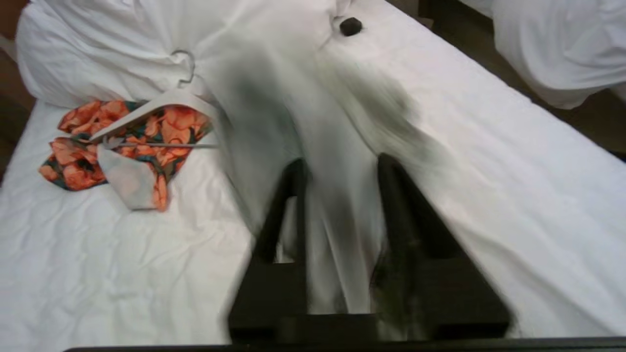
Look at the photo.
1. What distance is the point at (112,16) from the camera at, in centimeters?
70.3 centimeters
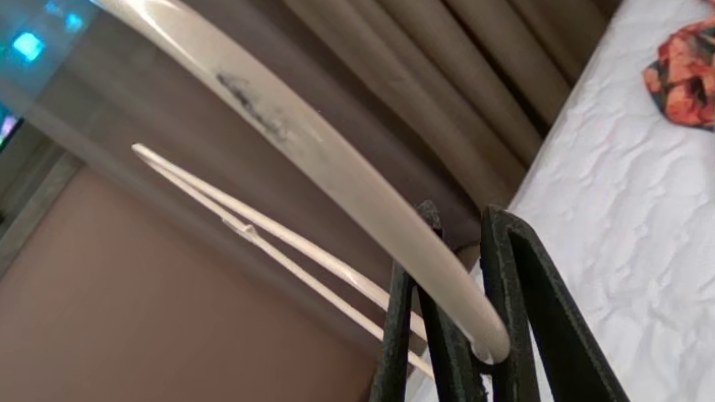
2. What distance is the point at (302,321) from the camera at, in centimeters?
190.7 centimeters
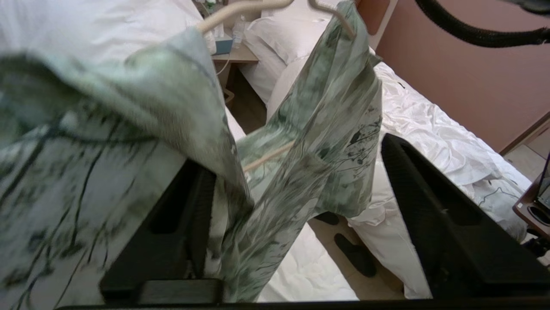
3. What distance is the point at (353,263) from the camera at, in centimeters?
151.5 centimeters
